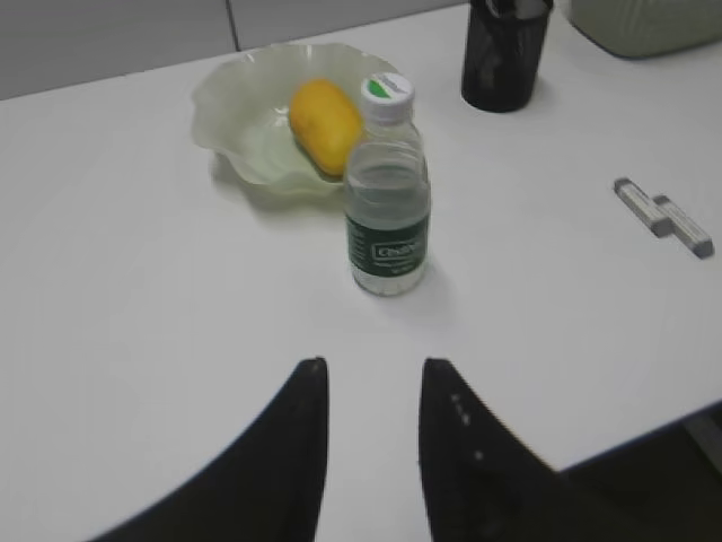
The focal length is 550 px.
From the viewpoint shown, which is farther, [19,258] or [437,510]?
[19,258]

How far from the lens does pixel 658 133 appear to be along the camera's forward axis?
0.565 meters

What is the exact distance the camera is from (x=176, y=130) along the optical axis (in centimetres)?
57.6

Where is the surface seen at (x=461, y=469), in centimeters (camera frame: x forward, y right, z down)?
(7.9, 1.4, 3.1)

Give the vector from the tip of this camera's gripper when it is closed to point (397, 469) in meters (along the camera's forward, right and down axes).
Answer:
(0.225, 0.020, 0.100)

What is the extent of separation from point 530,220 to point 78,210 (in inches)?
15.76

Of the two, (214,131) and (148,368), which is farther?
(214,131)

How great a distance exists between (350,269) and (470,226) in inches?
4.53

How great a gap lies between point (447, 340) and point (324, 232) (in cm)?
14.5

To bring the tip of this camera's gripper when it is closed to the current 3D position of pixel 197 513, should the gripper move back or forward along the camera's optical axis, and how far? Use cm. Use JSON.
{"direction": "back", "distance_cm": 5.4}

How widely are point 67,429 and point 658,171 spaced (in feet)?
1.755

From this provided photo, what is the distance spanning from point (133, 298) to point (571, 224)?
0.367 meters

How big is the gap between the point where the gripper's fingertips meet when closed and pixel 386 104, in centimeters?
22.8

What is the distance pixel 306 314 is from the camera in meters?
0.422

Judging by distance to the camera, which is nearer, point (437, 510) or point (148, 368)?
point (437, 510)

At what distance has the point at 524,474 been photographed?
0.075m

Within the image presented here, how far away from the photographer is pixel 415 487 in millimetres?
338

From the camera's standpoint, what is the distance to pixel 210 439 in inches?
14.09

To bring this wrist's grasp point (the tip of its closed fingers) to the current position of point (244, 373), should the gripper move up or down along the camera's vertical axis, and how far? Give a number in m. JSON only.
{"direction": "down", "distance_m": 0.050}

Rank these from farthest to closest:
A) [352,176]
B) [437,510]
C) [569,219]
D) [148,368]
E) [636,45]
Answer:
[636,45] > [569,219] > [148,368] > [352,176] > [437,510]

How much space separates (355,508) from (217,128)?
0.353 metres

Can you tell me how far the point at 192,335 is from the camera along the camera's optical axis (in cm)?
41.0

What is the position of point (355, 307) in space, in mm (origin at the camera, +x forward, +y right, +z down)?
(426, -4, 44)

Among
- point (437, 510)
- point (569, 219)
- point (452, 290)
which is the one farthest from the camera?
point (569, 219)

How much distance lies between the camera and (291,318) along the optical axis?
41.9cm

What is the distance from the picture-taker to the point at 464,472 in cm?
7.8

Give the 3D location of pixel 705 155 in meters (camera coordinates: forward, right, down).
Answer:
(0.543, 0.334, -0.093)
